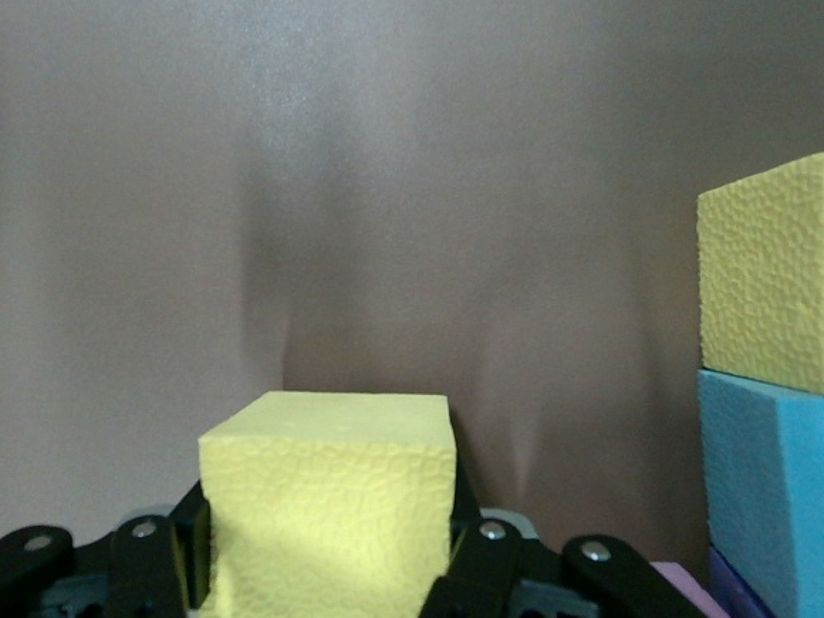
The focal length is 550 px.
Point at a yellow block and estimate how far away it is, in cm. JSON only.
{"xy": [330, 502], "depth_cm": 12.1}
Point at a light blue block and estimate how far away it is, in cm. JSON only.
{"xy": [766, 472], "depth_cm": 14.2}
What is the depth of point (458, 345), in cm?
19.4
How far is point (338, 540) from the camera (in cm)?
12.1
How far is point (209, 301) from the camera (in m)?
0.199
